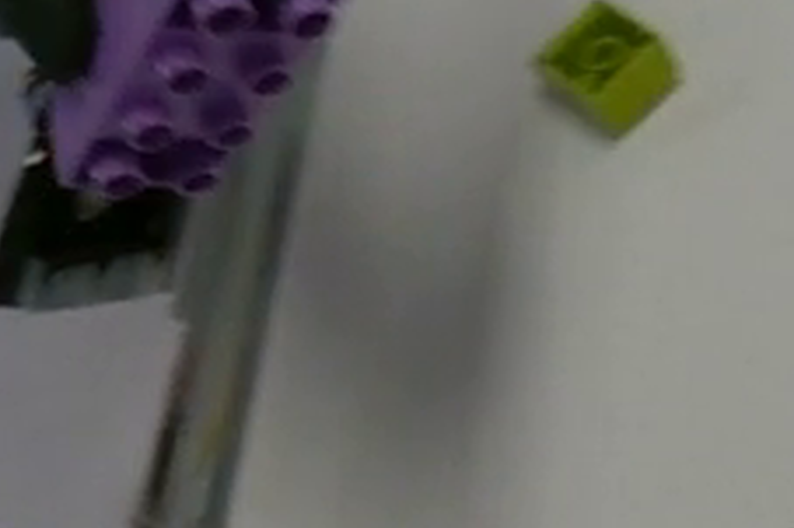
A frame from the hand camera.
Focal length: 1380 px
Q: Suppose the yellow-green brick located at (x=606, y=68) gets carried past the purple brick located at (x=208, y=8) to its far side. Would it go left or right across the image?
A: left
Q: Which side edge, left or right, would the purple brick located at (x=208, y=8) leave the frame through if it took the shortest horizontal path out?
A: left
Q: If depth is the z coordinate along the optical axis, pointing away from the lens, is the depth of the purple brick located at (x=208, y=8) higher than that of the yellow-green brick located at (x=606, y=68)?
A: no
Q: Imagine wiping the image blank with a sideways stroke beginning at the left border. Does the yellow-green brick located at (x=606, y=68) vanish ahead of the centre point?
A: no
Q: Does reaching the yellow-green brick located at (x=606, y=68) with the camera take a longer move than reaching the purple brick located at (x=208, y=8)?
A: yes
